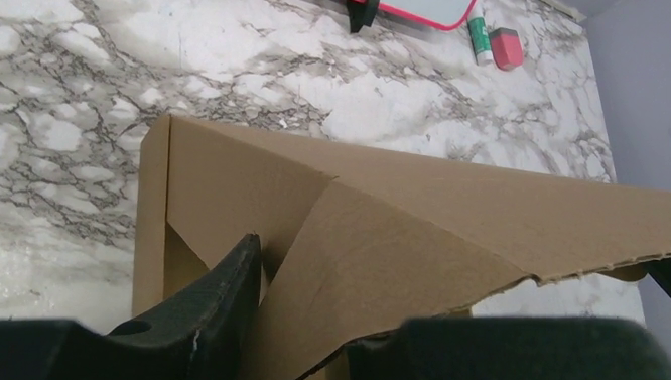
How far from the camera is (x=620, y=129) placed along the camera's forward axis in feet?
2.596

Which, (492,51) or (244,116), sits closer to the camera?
(244,116)

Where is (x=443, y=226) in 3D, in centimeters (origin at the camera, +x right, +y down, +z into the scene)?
(2.2, 0.7, 8.9)

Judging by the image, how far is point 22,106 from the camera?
264 mm

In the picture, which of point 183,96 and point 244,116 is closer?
point 183,96

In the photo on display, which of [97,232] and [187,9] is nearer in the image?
[97,232]

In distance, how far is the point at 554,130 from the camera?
2.184 feet

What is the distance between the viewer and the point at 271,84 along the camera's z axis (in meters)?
0.381

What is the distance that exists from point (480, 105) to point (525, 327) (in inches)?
22.38

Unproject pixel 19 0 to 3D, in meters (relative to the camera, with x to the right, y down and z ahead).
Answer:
(-0.210, -0.126, 0.275)

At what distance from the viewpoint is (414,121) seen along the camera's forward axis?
1.582 feet

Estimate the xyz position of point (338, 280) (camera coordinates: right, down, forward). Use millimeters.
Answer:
(0, 21, 99)

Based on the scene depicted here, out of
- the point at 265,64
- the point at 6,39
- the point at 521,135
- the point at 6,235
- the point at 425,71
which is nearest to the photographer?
the point at 6,235

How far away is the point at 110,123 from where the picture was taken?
0.964ft

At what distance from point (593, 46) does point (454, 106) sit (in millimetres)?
488

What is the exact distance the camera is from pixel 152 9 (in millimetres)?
330

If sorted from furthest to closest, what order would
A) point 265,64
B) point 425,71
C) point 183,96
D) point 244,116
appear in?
point 425,71 → point 265,64 → point 244,116 → point 183,96

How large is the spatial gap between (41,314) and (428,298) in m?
0.259

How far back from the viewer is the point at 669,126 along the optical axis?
735mm

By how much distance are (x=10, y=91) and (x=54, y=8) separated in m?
0.069

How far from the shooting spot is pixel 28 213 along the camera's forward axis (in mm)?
254

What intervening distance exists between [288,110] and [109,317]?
0.217 m

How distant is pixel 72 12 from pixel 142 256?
18.2cm
